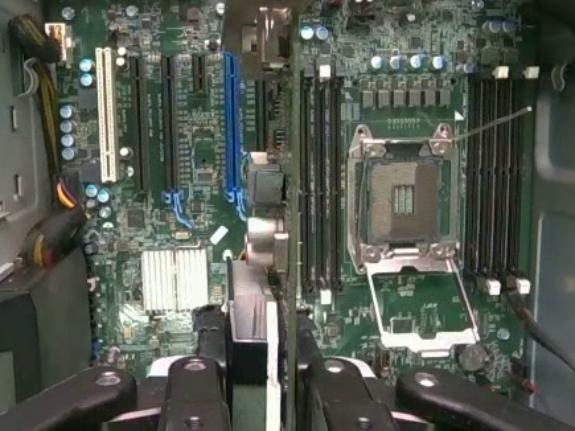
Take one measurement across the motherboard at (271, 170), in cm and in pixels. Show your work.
Actual span ≈ 31.7 cm
Endpoints: (64, 170), (530, 170)
Span in pixels = 530 - 64 = 466 px
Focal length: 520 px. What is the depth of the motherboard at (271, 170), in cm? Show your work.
Depth = focal length · actual span / span in pixels = 520 · 31.7 / 466 = 35.4 cm
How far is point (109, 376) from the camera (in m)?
0.10
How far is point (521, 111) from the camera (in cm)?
34.7
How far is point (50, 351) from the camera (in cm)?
26.6
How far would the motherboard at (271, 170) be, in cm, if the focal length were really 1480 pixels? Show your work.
Depth = focal length · actual span / span in pixels = 1480 · 31.7 / 466 = 100.7 cm
